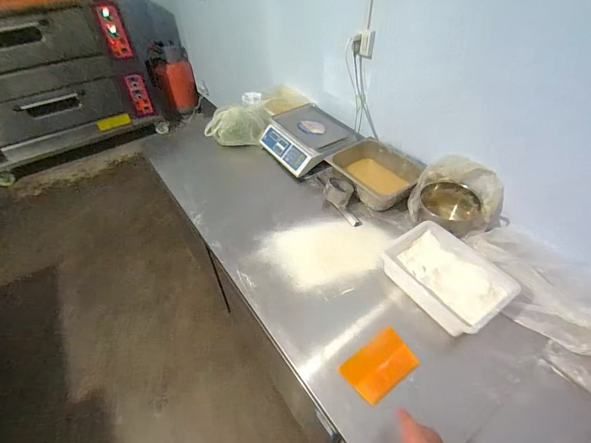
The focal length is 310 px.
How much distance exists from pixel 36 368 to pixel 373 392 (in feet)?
5.624

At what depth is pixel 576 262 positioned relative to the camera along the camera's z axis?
96.4cm

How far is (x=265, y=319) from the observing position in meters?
0.872

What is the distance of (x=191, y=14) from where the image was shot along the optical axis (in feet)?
7.824

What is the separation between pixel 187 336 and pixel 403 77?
1.622 m

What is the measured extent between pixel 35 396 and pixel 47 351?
0.232 meters

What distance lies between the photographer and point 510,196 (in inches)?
44.08

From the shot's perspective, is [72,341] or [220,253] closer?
[220,253]

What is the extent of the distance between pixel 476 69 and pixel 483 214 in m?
0.479

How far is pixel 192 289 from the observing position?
72.54 inches

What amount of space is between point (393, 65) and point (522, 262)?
2.719ft

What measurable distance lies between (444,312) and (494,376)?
0.651ft

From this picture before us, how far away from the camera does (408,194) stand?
1.150m

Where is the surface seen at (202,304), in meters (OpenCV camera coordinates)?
(-0.529, 0.473, 1.778)

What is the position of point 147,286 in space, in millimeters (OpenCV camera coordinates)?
(-929, 406, 1953)

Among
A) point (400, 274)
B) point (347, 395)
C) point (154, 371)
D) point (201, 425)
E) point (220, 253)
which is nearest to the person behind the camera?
point (347, 395)

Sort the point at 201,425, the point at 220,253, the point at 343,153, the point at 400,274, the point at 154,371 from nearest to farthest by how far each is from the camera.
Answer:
the point at 400,274 → the point at 220,253 → the point at 343,153 → the point at 201,425 → the point at 154,371

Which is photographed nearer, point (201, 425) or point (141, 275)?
point (201, 425)

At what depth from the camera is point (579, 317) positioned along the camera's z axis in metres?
0.852

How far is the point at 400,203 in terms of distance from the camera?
1.203 meters

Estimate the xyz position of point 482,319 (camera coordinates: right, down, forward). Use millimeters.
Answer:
(481, 251, 801)

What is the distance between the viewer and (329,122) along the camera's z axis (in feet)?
4.729

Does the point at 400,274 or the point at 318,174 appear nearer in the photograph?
the point at 400,274
